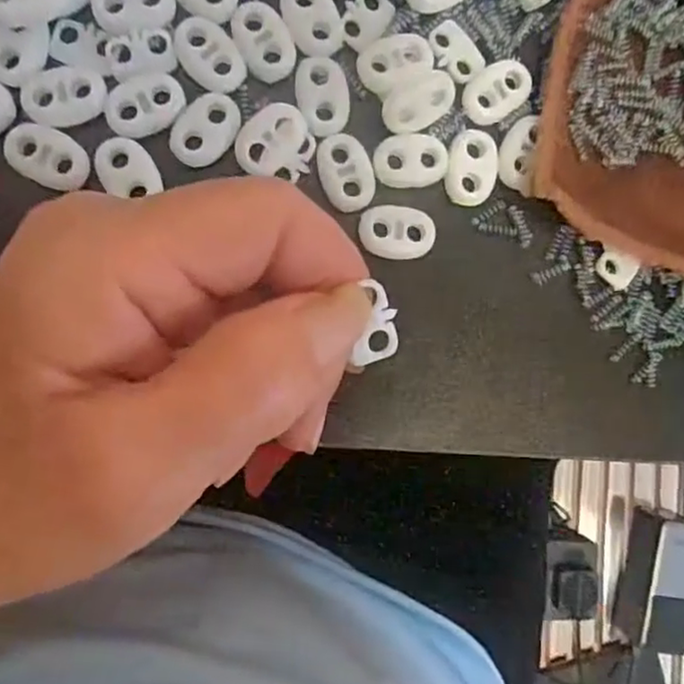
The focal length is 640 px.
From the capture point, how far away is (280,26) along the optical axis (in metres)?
0.183

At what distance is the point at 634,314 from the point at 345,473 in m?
0.270

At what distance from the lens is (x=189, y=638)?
0.234m

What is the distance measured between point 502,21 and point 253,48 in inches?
3.03

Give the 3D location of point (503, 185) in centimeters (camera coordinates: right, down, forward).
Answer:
(4.9, -4.8, 19.6)

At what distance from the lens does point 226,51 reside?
182mm

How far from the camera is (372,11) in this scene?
0.626 ft

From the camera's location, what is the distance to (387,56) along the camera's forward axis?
0.609ft

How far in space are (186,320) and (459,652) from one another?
0.922ft

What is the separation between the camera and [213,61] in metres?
0.181

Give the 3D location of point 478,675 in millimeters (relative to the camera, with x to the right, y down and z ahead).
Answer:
(72, 175, 337)

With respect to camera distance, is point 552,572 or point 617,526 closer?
point 552,572

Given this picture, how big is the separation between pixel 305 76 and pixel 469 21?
0.055 meters

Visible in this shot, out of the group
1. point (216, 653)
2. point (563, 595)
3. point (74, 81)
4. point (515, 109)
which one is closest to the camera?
point (74, 81)

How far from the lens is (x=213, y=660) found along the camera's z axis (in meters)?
0.231

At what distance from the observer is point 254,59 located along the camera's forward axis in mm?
183

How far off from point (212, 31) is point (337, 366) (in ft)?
0.367

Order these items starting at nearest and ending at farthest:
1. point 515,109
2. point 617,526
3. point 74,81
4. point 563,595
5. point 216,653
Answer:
1. point 74,81
2. point 515,109
3. point 216,653
4. point 563,595
5. point 617,526

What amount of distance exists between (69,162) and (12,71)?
0.093ft

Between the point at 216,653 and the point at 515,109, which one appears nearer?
the point at 515,109

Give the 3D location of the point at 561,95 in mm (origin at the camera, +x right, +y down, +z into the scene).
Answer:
(66, -74, 194)

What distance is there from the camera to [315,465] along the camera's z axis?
42.7 centimetres

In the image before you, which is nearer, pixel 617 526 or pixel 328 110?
pixel 328 110
